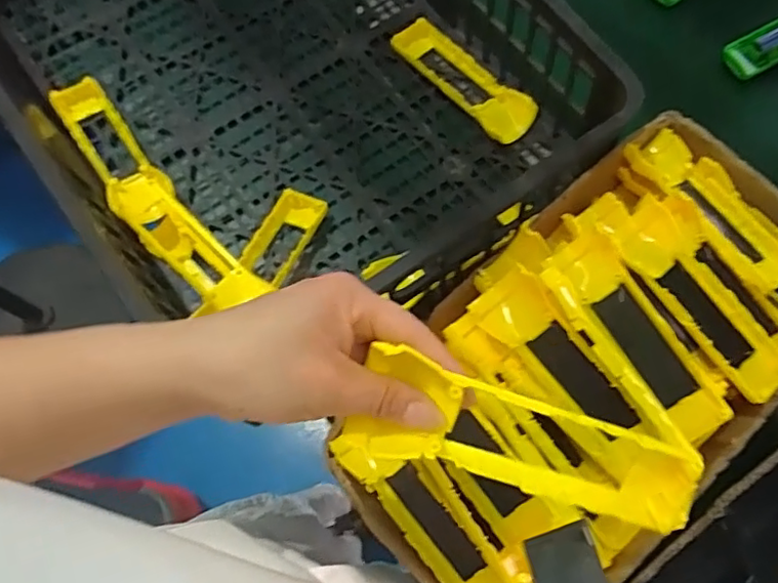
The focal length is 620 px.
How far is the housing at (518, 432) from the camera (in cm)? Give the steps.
Edge pixels: (343, 422), (700, 476)
Actual span ≈ 16.9 cm
Apparent span = √((700 − 343)² + (476 − 422)²) = 361 px
Distance = focal length × actual span ÷ apparent span = 620 × 16.9 ÷ 361 = 29.0 cm
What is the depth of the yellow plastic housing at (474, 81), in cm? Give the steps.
Edge pixels: (407, 26), (526, 134)
Actual span ≈ 16.2 cm
Apparent span = √((526 − 407)² + (134 − 26)²) = 161 px
Distance = focal length × actual span ÷ apparent span = 620 × 16.2 ÷ 161 = 62.4 cm
